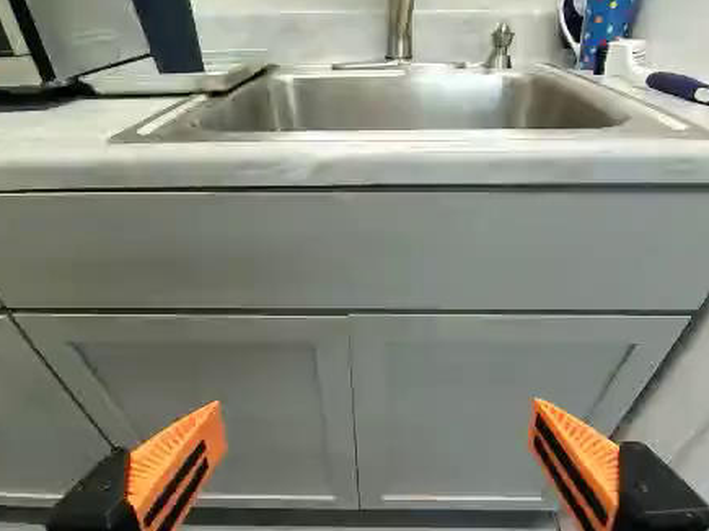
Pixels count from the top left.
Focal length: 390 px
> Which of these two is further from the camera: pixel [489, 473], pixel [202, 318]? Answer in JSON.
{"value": "pixel [489, 473]"}
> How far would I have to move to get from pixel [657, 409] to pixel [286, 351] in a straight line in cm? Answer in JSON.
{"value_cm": 57.1}
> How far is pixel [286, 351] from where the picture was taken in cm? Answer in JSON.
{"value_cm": 55.4}
